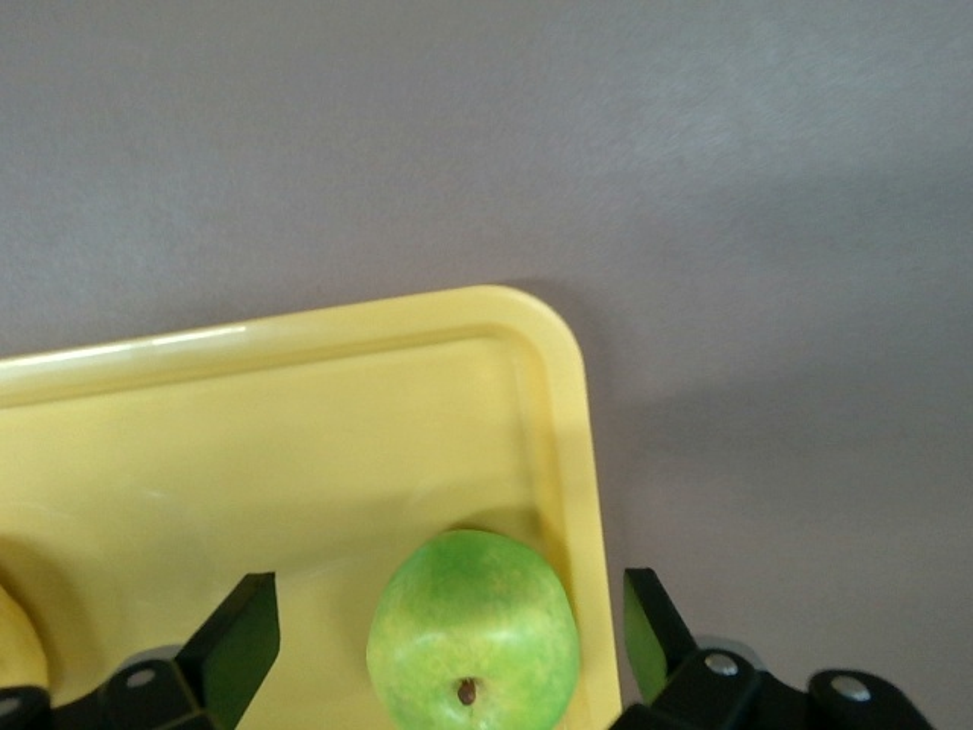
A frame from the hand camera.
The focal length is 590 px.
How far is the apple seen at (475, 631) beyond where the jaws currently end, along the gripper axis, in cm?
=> Approximately 3.2 centimeters.
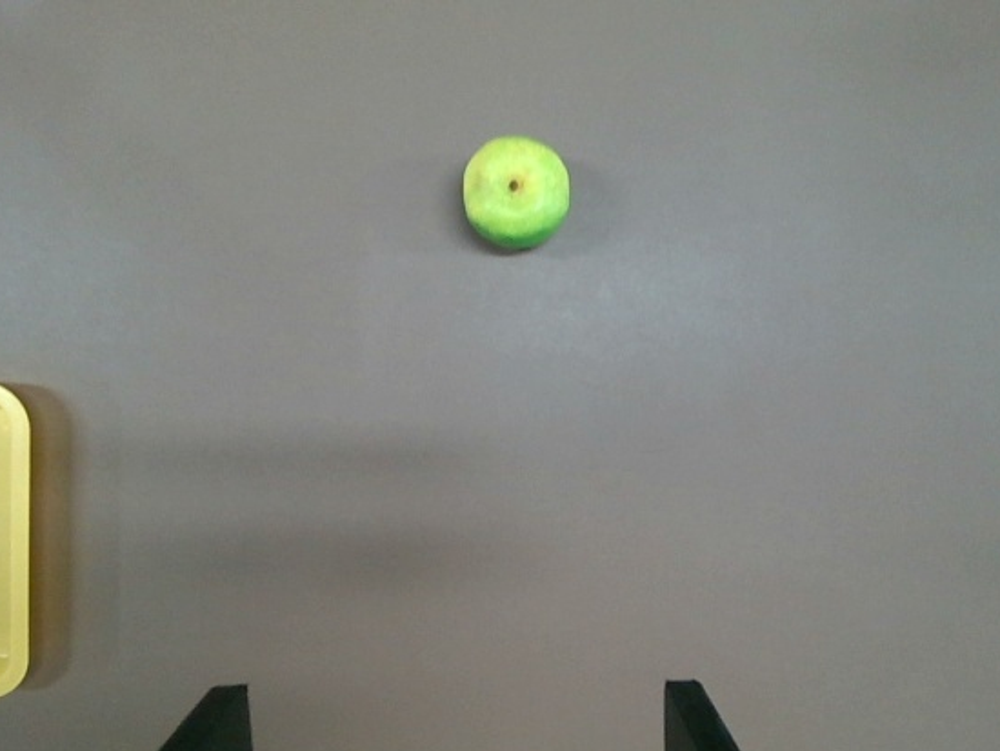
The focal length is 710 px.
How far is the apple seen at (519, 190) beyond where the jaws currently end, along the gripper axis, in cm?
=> Approximately 36.7 centimeters.
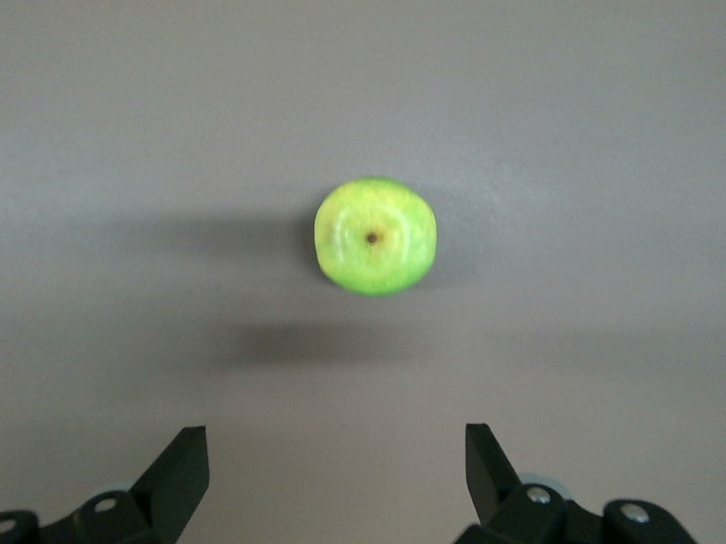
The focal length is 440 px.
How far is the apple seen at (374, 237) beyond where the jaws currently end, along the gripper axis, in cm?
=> Approximately 11.0 centimeters.
